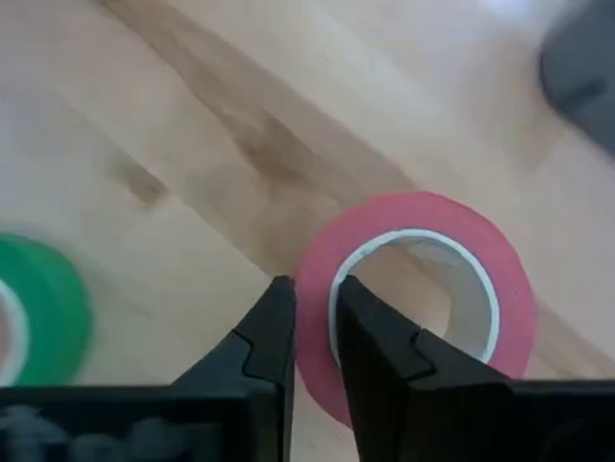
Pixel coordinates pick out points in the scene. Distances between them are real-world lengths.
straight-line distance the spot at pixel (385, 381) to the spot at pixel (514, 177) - 0.12 m
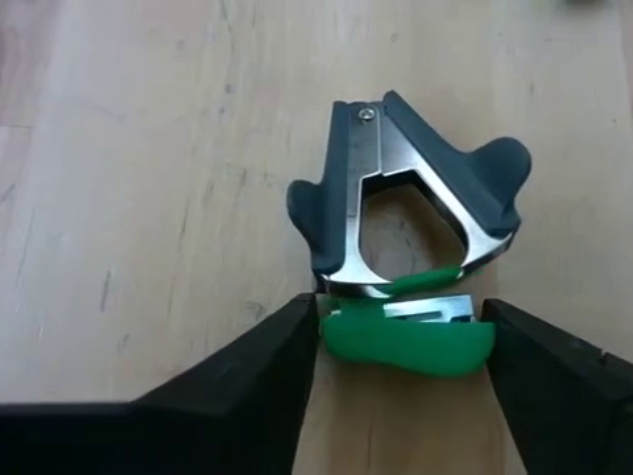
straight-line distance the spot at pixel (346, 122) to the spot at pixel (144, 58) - 0.07 m
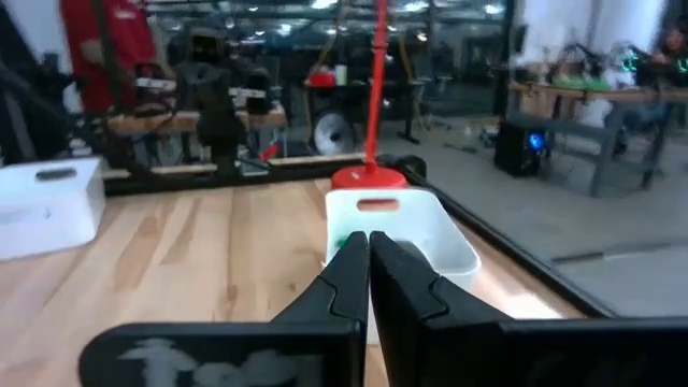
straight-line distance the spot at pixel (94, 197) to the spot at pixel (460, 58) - 5.07 m
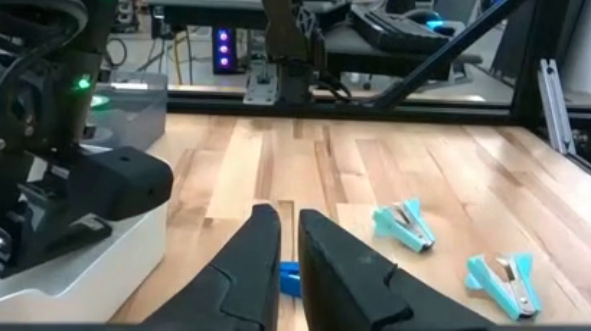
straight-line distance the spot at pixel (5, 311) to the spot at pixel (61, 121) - 0.10 m
